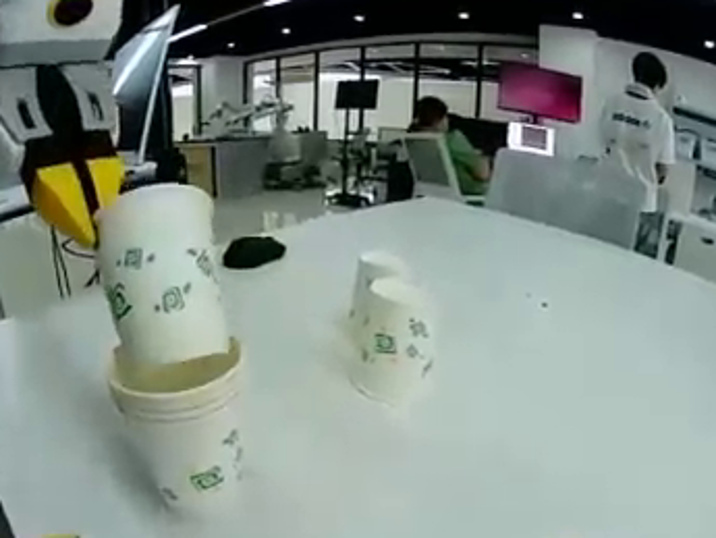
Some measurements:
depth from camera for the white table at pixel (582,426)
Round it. about 32 cm
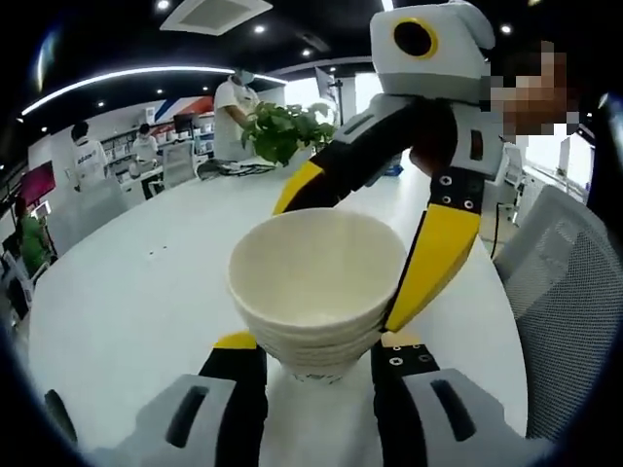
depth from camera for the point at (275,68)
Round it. about 429 cm
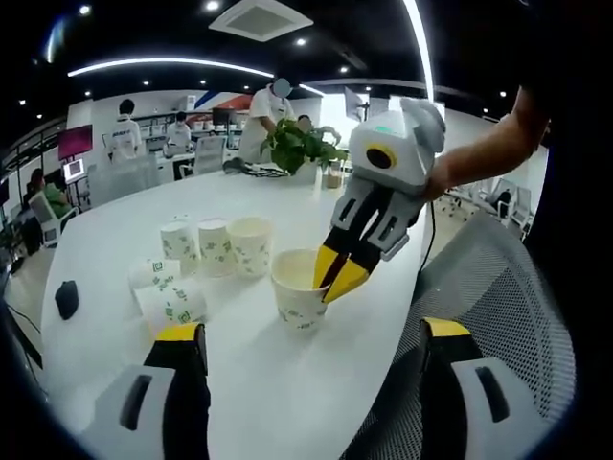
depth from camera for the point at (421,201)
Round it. about 18 cm
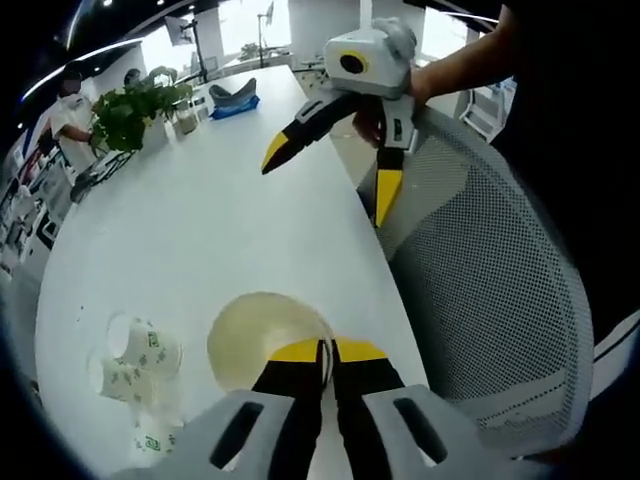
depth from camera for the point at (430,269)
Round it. about 28 cm
